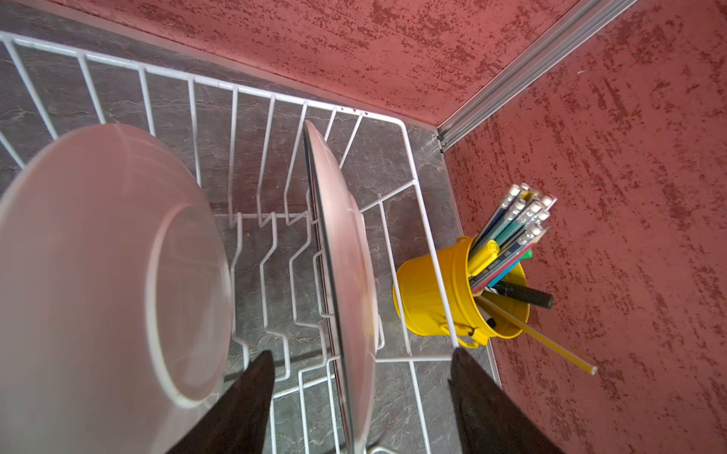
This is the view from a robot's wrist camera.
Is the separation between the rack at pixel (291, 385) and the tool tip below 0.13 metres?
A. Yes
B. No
B. No
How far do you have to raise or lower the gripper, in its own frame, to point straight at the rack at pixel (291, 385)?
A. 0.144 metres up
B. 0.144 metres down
B. 0.144 metres down
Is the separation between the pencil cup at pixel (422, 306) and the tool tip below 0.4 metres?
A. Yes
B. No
A. Yes
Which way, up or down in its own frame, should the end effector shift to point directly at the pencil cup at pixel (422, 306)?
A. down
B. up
A. down
